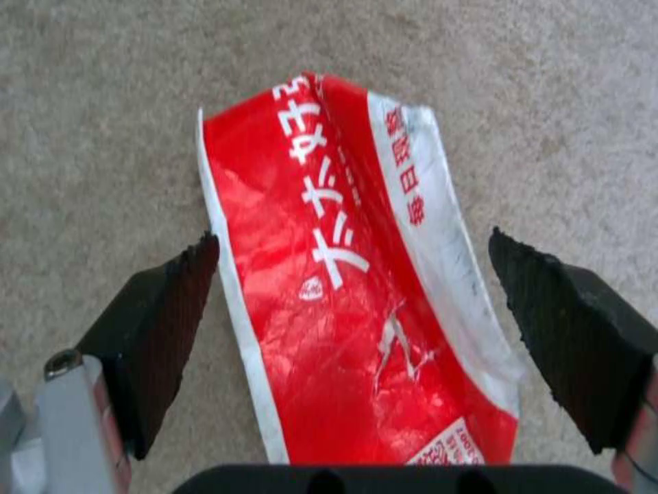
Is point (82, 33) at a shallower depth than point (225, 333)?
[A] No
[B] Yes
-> A
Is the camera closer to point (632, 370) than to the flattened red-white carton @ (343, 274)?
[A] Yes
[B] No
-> A
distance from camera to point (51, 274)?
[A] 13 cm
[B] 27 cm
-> A
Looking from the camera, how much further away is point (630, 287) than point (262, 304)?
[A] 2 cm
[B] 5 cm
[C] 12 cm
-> B
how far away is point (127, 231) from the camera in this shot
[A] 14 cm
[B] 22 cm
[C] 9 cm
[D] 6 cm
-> A
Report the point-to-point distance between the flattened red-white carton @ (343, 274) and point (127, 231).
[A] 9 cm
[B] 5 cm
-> A
